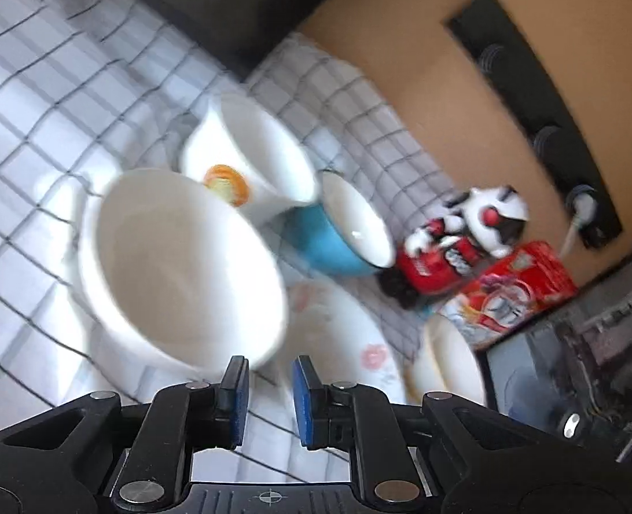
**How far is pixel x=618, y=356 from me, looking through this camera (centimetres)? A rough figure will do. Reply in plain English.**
The distance between the lens and pixel x=618, y=356 is 56 centimetres.

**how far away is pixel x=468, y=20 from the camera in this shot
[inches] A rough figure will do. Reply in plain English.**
The depth of pixel x=468, y=20 is 20 inches.

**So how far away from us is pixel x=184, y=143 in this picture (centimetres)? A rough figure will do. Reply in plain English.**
Relative to the camera, pixel x=184, y=143 sits at a depth of 43 centimetres.

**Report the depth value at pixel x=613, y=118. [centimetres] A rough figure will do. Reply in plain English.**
From the viewpoint of this photo, pixel x=613, y=118 is 57 centimetres away.

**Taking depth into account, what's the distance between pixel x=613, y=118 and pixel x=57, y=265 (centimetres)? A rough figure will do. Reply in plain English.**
In the real scene, pixel x=613, y=118 and pixel x=57, y=265 are separated by 77 centimetres, point to point.

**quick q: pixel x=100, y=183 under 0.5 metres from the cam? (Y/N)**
Y

